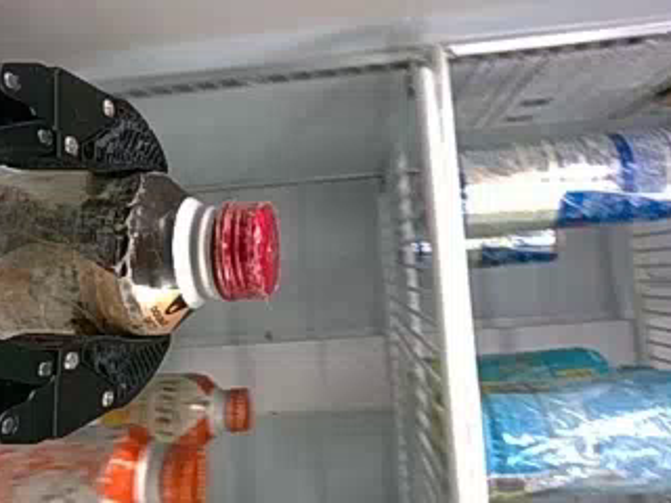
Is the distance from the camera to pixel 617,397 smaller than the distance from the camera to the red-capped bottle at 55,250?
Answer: No
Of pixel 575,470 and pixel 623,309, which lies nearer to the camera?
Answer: pixel 575,470
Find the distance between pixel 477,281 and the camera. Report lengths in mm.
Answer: 565
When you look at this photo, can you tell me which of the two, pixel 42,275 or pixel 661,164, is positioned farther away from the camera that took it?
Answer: pixel 661,164
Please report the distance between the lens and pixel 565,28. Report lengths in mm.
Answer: 240
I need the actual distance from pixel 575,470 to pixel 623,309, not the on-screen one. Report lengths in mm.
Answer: 365
